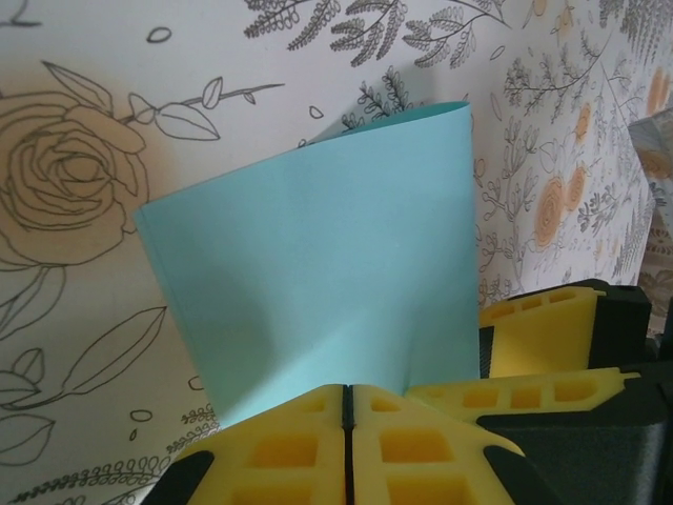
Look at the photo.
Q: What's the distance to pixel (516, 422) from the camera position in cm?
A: The camera is 9.7 centimetres from pixel (516, 422).
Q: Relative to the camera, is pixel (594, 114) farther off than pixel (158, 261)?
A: yes
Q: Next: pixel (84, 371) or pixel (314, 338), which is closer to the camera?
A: Pixel (84, 371) is nearer.
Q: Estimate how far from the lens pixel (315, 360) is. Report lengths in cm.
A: Pixel (315, 360) sits about 11.0 centimetres away.
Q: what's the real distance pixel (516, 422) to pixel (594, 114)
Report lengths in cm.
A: It's about 21.5 centimetres.
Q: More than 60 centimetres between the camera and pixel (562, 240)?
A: no
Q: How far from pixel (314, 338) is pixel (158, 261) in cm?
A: I'd say 4.7 centimetres.
